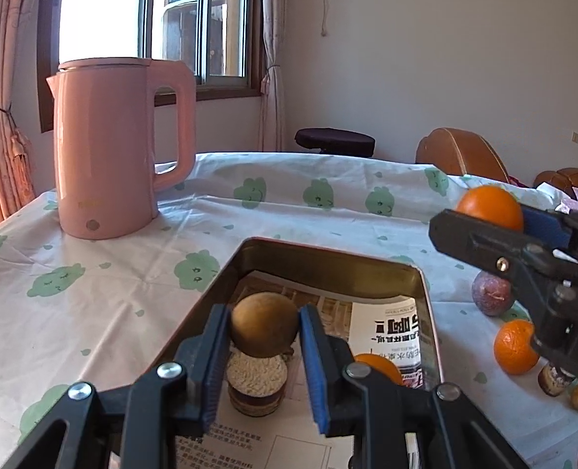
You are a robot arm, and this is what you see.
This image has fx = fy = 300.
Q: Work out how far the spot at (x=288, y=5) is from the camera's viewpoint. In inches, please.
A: 80.7
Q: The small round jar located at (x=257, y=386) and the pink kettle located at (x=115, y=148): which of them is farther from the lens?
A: pink kettle
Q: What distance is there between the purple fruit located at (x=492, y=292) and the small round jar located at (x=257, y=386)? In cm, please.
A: 21.9
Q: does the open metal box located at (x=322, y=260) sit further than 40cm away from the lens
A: No
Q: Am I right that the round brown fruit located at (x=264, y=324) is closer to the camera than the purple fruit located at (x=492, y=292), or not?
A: Yes
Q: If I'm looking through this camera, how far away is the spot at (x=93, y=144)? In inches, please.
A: 10.7
